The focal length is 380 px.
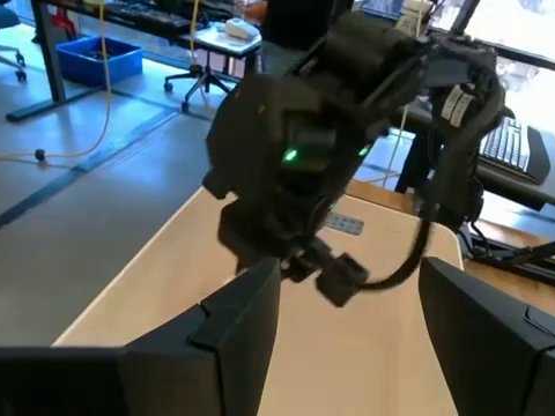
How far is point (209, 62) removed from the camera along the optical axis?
322.4 centimetres

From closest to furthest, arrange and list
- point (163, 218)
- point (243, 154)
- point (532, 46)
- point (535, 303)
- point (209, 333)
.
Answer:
point (209, 333), point (243, 154), point (535, 303), point (163, 218), point (532, 46)

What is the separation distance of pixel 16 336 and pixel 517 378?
5.590 ft

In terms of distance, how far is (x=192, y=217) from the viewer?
0.411 meters

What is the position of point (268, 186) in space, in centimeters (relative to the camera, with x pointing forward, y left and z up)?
(25.9, 0.5, 1.5)

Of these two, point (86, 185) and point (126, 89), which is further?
point (126, 89)

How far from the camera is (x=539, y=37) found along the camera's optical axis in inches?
116.06

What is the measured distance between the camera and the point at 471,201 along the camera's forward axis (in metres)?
0.657

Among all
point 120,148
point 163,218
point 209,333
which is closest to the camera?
point 209,333

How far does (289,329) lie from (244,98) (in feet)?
1.268

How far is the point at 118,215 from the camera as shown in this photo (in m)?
1.990

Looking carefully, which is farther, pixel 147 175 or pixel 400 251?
pixel 147 175

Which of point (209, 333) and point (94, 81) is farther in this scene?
point (94, 81)

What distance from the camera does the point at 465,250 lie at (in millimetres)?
727

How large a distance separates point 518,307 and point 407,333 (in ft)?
1.686

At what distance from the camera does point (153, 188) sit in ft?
7.259

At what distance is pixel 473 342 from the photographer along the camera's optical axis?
2.84 inches

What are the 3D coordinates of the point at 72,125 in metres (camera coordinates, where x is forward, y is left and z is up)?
(2.613, 1.356, 0.549)

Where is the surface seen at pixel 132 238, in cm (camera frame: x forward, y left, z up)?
(187.8, 69.7, -14.9)

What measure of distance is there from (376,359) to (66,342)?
40.3 centimetres

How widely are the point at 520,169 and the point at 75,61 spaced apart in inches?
124.49

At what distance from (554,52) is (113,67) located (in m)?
3.645

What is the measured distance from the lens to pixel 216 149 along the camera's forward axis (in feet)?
0.930
